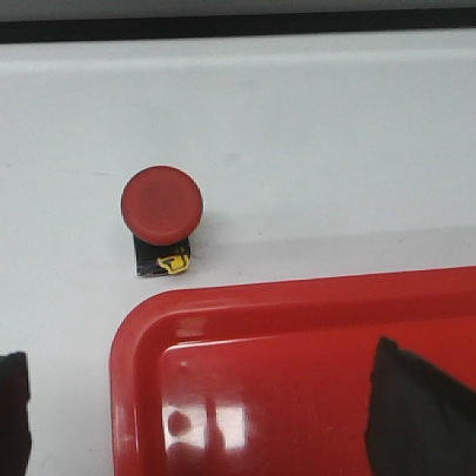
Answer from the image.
Measure the width of the red button from the image. 37 millimetres
Which object has the greater depth, the red tray or the red button? the red tray
In three-dimensional space, how far apart are the red tray at (240, 382) and the red button at (162, 200)? 116 millimetres
